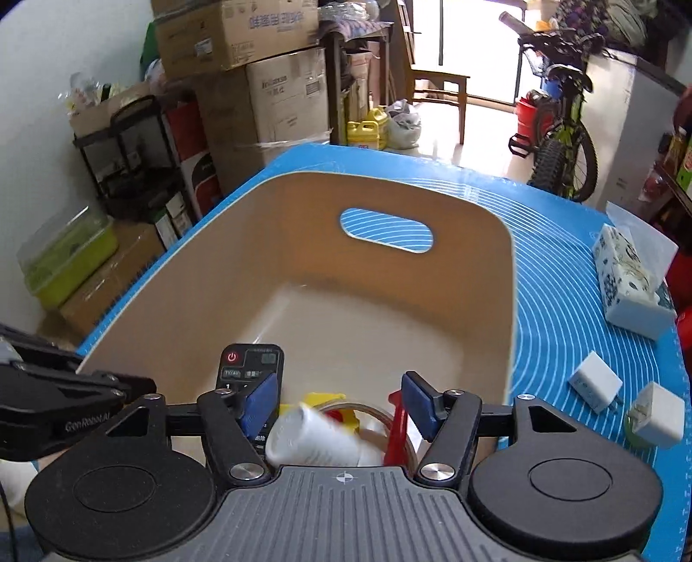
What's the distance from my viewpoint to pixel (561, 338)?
~0.273m

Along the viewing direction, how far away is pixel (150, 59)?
~0.824m

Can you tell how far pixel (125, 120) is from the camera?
~0.647m

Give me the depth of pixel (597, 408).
~0.209m

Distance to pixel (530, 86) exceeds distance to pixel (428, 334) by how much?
~1.798m

